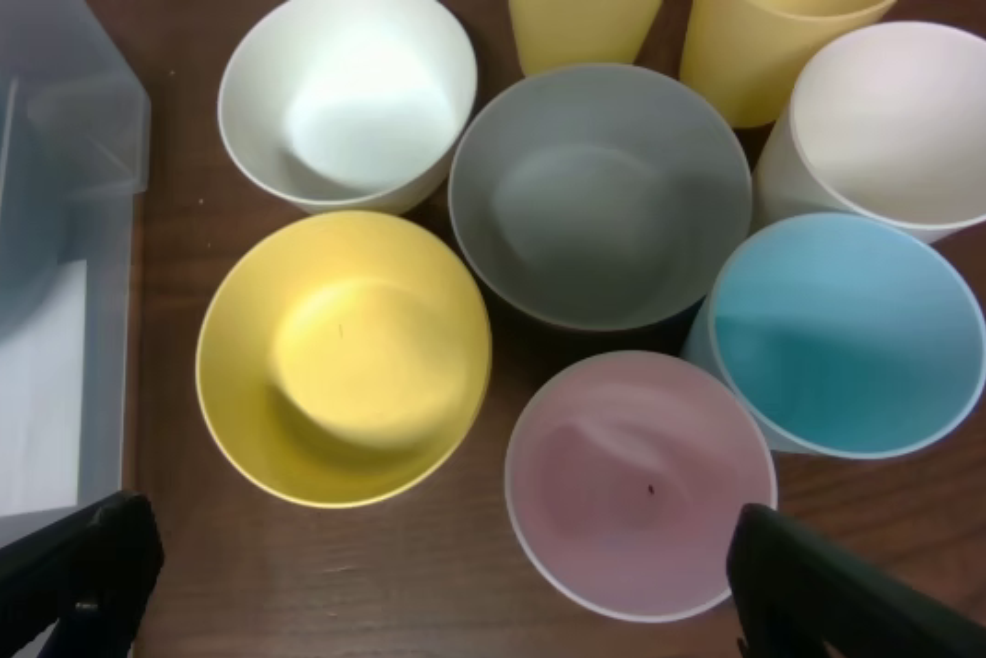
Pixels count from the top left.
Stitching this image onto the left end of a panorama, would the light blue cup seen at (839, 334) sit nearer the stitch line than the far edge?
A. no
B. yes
B.
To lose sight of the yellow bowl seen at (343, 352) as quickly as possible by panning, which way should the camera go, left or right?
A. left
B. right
B.
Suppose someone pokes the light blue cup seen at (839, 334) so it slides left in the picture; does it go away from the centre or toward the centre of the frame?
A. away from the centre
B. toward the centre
B.
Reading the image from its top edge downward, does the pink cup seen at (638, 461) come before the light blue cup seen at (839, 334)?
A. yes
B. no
B.
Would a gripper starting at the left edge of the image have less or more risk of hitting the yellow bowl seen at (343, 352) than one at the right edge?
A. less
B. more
B.
